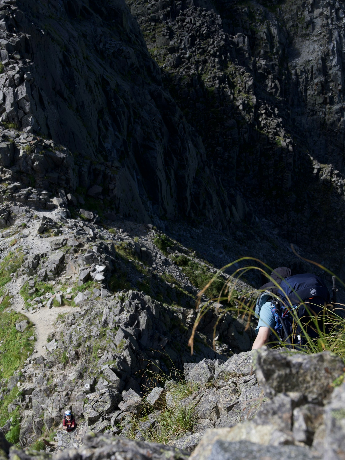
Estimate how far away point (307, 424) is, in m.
3.35
